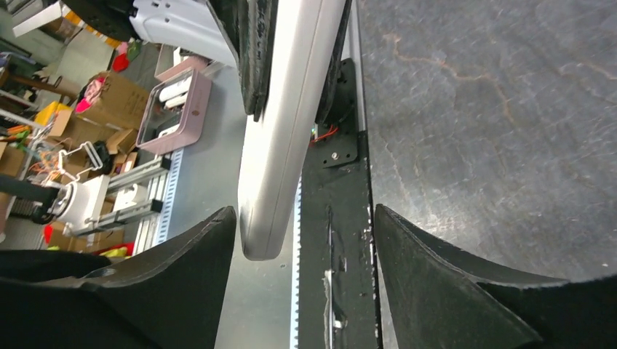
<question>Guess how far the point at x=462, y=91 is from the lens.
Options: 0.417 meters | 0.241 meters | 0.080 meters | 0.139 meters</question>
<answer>0.417 meters</answer>
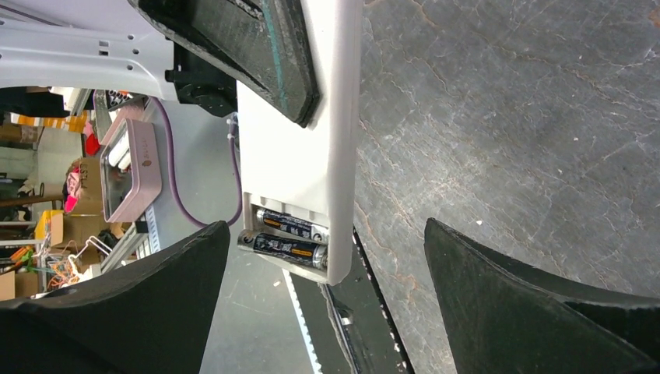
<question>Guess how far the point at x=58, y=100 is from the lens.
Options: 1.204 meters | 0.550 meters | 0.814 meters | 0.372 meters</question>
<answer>1.204 meters</answer>
